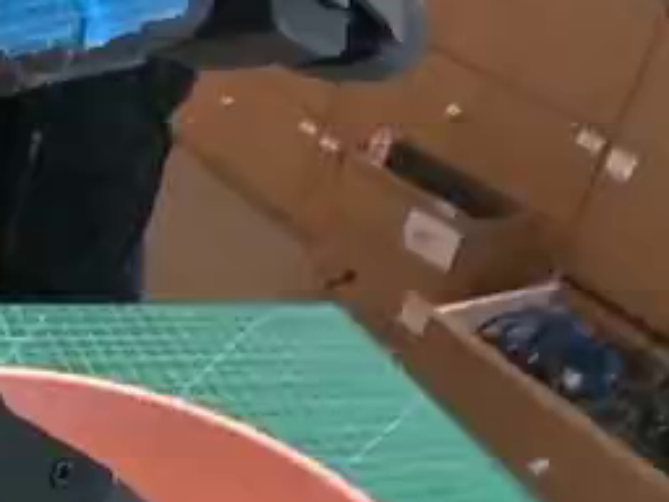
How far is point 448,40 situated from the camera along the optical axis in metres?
2.044

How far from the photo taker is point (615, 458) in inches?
57.37

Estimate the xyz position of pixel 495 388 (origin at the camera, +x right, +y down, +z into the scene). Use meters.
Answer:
(0.235, 0.205, 1.597)

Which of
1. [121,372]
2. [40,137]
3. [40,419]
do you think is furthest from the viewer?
[40,137]

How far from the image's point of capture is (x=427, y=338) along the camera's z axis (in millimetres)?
1687

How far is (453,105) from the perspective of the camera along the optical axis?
6.687 ft

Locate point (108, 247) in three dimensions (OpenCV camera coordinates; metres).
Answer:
(-0.235, -0.004, 1.044)

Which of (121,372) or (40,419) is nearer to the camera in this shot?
(40,419)

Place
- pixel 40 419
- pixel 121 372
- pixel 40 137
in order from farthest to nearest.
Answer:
pixel 40 137 → pixel 121 372 → pixel 40 419

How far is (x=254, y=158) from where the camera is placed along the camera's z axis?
2.414 m

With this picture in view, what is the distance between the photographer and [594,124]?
1840 mm

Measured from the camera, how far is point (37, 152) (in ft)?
3.174

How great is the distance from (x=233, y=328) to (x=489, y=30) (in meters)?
1.561

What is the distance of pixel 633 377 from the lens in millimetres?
1669

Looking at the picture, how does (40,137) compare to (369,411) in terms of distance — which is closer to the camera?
(369,411)

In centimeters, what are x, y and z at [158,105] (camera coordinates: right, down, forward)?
(-17.5, -14.3, 99.6)

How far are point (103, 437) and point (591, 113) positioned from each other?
1.666 metres

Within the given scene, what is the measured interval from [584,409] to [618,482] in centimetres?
13.5

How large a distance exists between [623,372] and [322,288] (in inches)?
24.28

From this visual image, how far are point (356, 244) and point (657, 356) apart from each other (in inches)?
22.18

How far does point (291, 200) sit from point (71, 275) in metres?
1.315

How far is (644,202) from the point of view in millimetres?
1780
